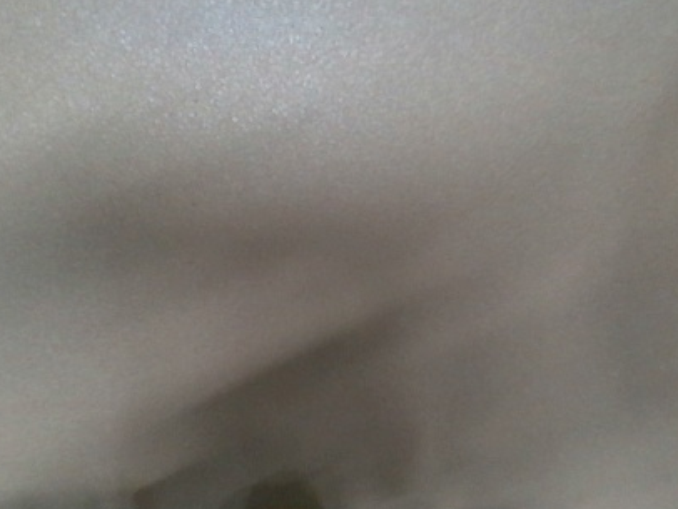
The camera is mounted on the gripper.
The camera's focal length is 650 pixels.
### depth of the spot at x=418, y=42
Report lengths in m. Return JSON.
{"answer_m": 0.141}

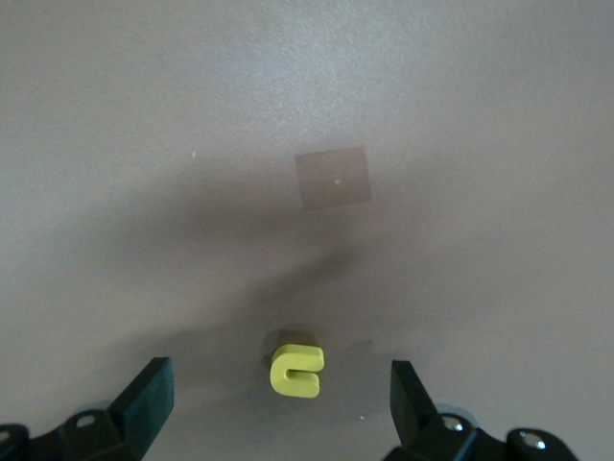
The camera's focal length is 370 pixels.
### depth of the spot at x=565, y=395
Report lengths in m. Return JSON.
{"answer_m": 0.189}

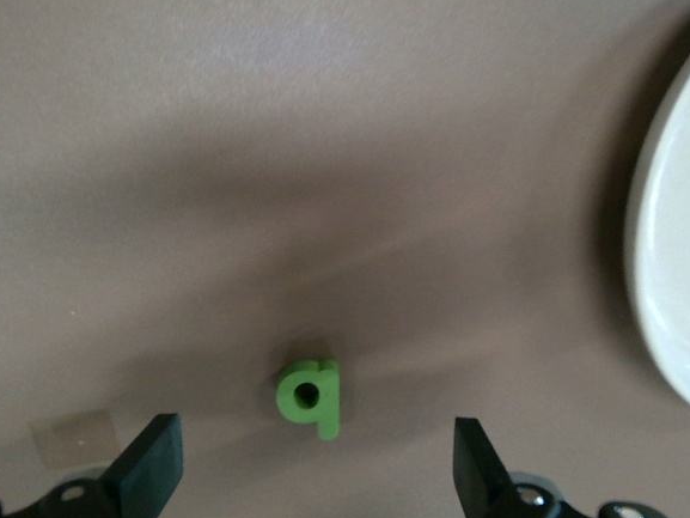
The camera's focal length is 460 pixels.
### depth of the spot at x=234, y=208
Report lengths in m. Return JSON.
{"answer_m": 0.164}

